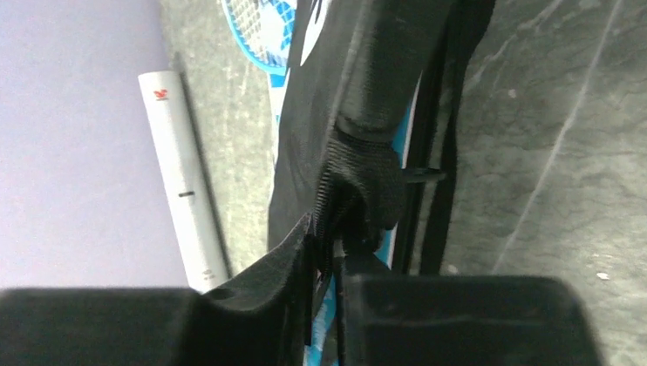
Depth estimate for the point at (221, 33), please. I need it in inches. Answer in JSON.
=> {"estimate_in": 19.7}
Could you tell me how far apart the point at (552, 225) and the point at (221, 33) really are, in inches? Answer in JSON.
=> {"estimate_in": 17.8}
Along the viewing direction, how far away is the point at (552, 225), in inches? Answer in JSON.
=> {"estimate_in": 8.1}
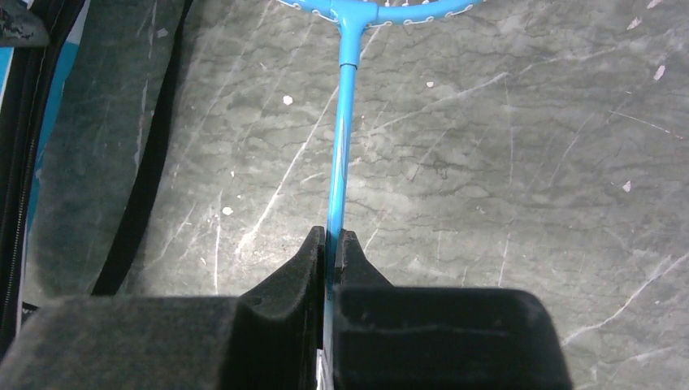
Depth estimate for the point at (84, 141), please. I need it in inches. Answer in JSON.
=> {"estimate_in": 11.3}
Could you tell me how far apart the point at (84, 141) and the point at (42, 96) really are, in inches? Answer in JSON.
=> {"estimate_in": 4.1}
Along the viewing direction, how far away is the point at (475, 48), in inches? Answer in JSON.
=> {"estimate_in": 8.6}
